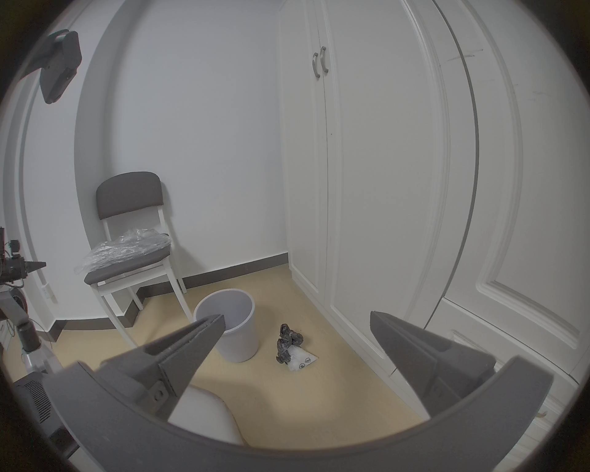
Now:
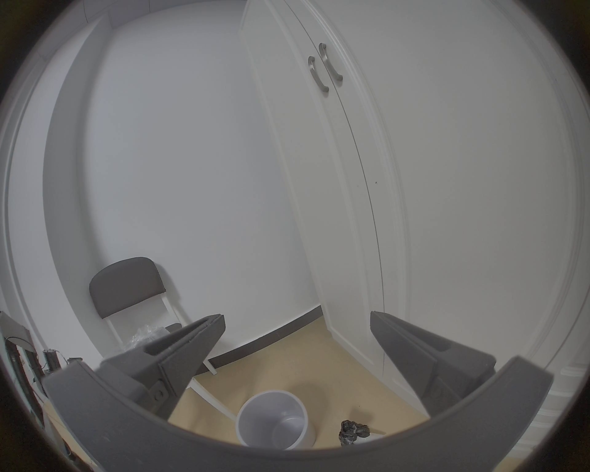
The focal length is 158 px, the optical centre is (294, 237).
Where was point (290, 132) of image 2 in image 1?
[292, 100]
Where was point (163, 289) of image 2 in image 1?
[161, 203]
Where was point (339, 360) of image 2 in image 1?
[292, 295]
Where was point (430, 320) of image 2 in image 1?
[354, 230]
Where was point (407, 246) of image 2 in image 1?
[342, 174]
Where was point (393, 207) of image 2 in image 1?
[337, 149]
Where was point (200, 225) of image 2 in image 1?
[205, 157]
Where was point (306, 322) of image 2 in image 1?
[273, 264]
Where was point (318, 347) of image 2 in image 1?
[278, 283]
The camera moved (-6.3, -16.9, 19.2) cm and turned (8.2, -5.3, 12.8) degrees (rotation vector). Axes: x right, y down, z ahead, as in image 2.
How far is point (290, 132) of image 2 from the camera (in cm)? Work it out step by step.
Same point in image 1: (292, 100)
Lens distortion: too large to triangulate
Depth ~ 44.7 cm
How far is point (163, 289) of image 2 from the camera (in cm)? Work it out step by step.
Same point in image 1: (161, 203)
Lens distortion: too large to triangulate
Depth ~ 58.6 cm
